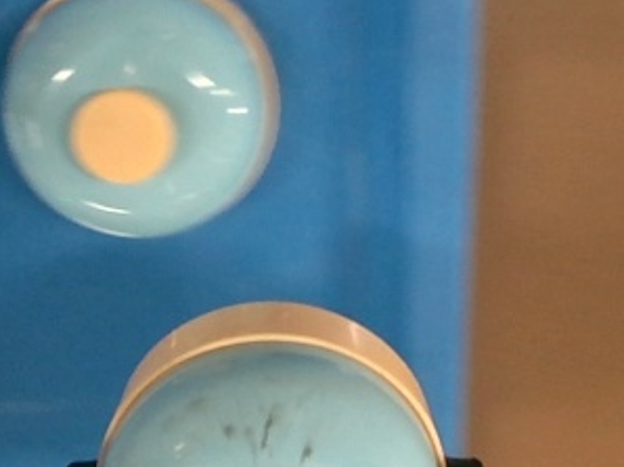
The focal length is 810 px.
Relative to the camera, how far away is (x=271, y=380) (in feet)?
0.42

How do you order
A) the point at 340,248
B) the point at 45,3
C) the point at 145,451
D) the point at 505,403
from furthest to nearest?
the point at 505,403
the point at 340,248
the point at 45,3
the point at 145,451

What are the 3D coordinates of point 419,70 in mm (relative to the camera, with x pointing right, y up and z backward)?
(23, 36, -175)

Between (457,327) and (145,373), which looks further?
(457,327)

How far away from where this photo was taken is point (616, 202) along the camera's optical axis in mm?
221

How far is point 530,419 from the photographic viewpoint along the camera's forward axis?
0.24m

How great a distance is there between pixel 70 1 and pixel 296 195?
0.245 feet

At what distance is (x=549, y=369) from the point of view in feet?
0.78

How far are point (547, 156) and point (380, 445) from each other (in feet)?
0.38

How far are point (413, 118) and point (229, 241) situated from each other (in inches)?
2.54

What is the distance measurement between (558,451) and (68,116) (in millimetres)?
174

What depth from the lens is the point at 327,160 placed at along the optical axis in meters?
0.21

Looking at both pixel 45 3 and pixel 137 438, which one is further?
pixel 45 3

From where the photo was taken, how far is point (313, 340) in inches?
5.41

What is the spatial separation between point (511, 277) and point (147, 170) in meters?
0.11

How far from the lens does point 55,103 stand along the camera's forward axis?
167 millimetres

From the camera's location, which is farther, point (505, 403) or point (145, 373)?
point (505, 403)

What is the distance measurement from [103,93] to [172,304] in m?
0.08

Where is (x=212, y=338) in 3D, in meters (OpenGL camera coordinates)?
(-0.017, -0.018, -0.140)

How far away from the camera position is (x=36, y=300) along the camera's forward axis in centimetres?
22.0

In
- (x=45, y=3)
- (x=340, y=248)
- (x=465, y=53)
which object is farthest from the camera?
(x=340, y=248)

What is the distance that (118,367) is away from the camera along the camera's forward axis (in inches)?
8.98

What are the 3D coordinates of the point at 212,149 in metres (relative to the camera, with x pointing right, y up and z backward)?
(-0.021, 0.018, -0.174)
